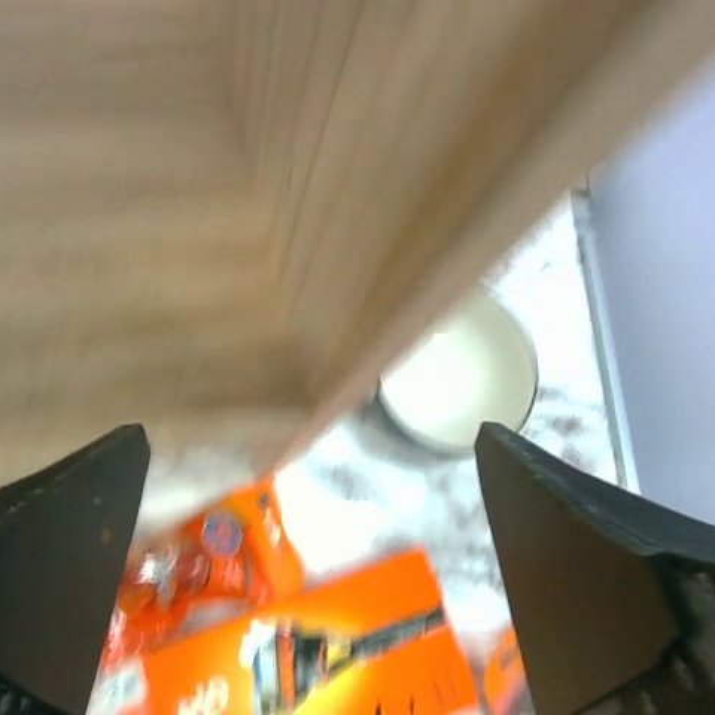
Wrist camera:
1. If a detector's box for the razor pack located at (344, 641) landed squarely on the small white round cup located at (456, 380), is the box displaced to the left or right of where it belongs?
right
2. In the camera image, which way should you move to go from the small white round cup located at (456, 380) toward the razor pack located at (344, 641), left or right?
left
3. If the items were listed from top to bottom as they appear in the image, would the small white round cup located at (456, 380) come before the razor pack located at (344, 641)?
yes
